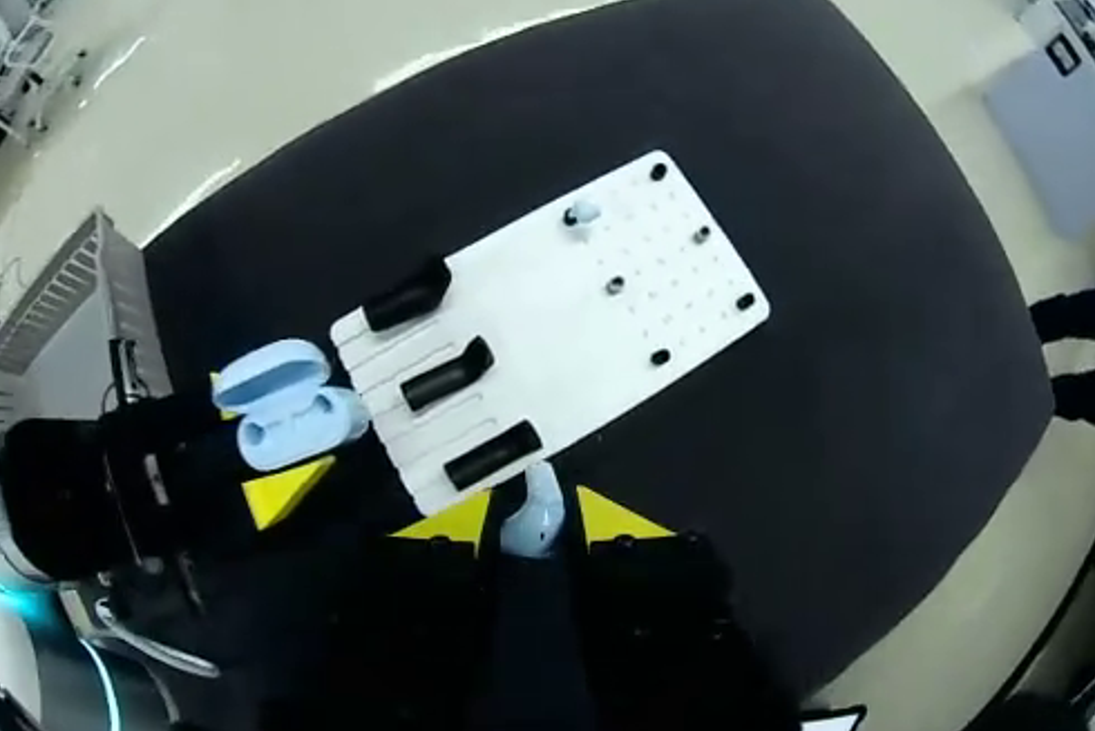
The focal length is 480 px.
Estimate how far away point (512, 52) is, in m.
0.39
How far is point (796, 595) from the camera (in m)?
0.30
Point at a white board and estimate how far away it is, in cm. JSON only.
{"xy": [600, 282], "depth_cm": 33.7}
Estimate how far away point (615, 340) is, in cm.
32.9
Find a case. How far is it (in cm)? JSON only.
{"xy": [289, 399], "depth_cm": 15.3}
